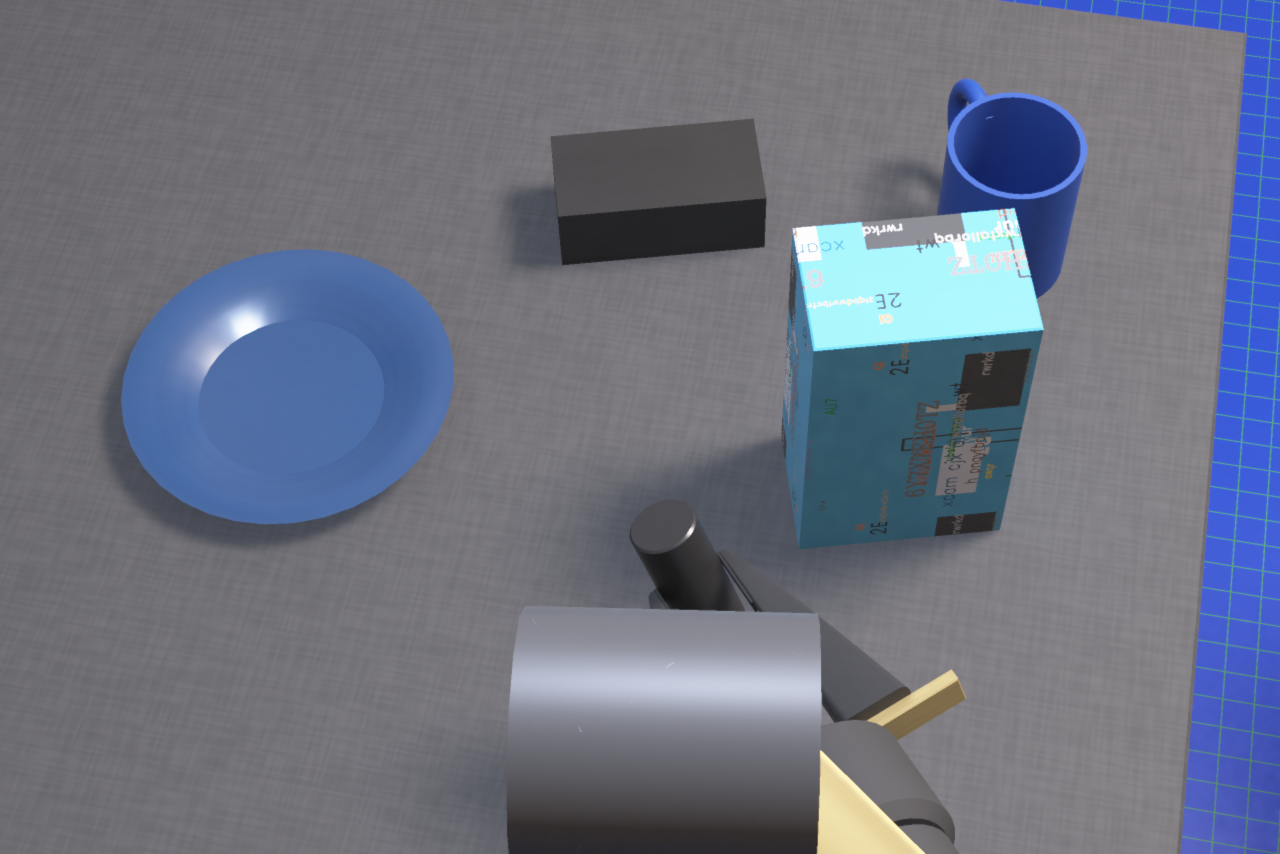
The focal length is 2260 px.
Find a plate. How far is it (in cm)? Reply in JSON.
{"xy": [287, 386], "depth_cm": 114.5}
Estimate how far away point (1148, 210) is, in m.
1.200
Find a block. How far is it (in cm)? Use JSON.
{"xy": [659, 191], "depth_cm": 116.1}
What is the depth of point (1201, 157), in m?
1.218
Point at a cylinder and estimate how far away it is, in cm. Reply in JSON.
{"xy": [682, 558], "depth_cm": 91.7}
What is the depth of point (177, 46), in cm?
127.9
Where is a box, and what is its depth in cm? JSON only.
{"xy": [906, 375], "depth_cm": 97.3}
